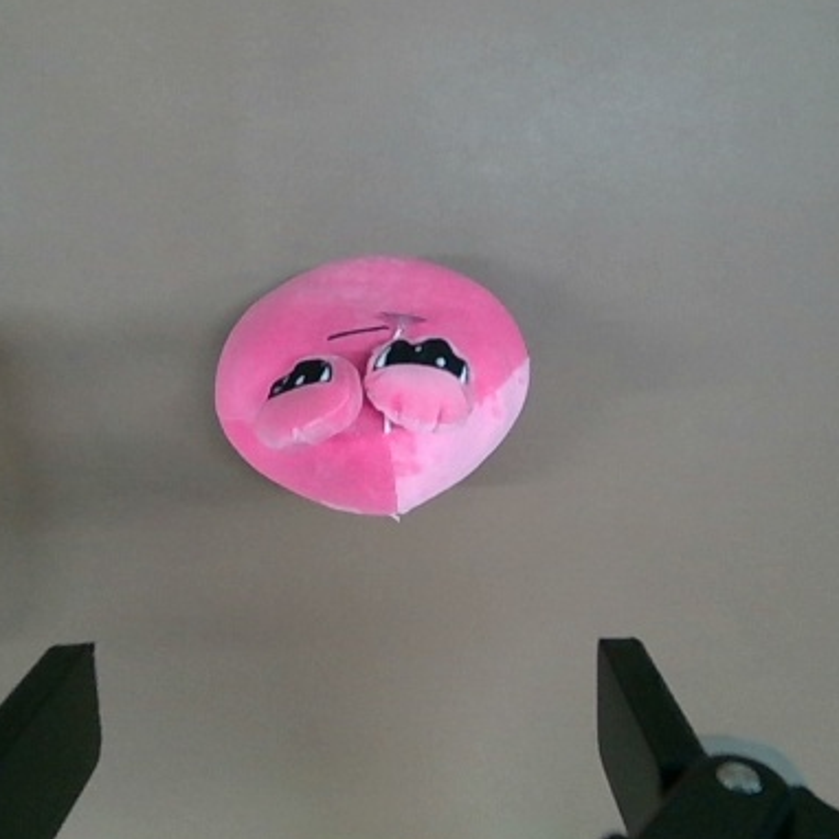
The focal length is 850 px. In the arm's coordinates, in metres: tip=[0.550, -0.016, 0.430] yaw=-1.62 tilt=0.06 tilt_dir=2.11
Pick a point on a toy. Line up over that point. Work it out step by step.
Toy: at (372, 378)
Going straight down, the gripper lands at: (403, 389)
Offset right in the image ≈ -0.015 m
Offset up in the image ≈ 0.004 m
Image right, in the arm's axes = (cos(yaw), sin(yaw)) = (cos(-1.62), sin(-1.62)) = (-0.049, -0.999)
Image up, in the arm's axes = (-sin(yaw), cos(yaw)) = (0.999, -0.049)
Move = offset right × image right + offset up × image up = -0.015 × (-0.049, -0.999) + 0.004 × (0.999, -0.049) = (0.005, 0.015) m
Goal = tip + move = (0.550, -0.016) + (0.005, 0.015) = (0.555, -0.001) m
Length of the move = √(0.005² + 0.015²) = 0.016 m
Lined up before the move (within 0.02 m)? 0.016 < 0.02, so yes
